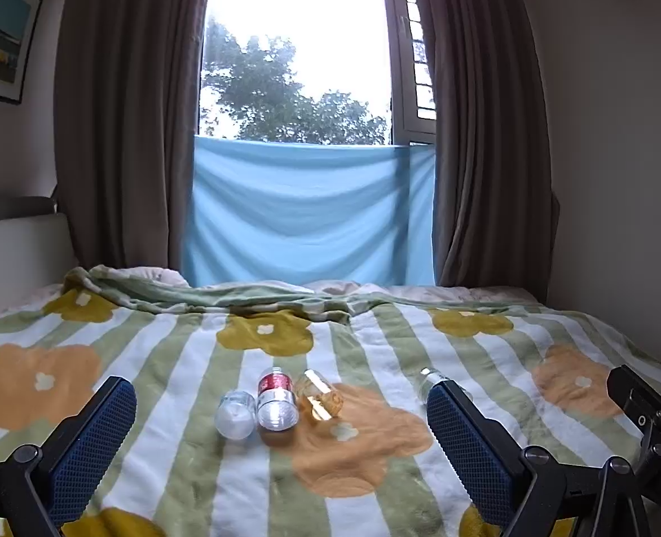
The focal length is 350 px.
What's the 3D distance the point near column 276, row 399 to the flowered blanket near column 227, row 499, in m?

0.184

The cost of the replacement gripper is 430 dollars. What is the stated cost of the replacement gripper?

The stated cost of the replacement gripper is 430 dollars.

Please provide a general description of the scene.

The photo shows a bedroom in which a bed is covered with a striped, floral blanket, and several transparent containers lie on top of it. Two black gripper fingers extend into view from the lower left and lower right. Behind the bed is a window with dark curtains and a light blue cloth over its lower part, with trees visible outside.

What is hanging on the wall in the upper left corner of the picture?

It is a framed picture.

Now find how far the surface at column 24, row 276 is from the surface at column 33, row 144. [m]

0.574

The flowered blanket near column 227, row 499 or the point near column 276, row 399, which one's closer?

flowered blanket

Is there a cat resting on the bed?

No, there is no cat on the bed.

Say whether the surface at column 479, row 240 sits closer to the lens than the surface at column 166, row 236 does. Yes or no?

no

